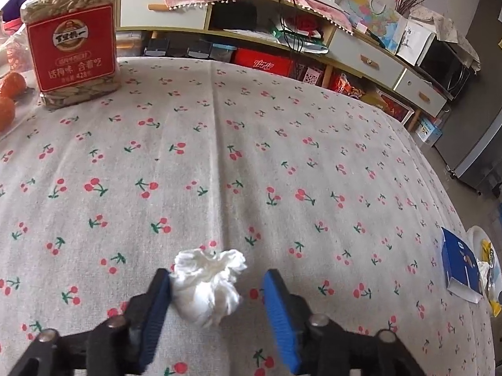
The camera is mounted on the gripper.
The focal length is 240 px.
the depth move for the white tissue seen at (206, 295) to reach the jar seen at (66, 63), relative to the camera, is farther
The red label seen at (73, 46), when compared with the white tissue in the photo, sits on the left.
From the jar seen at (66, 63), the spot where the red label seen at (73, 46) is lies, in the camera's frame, 1 centimeter to the right, 1 centimeter up and 1 centimeter back.
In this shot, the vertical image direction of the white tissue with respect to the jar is down.
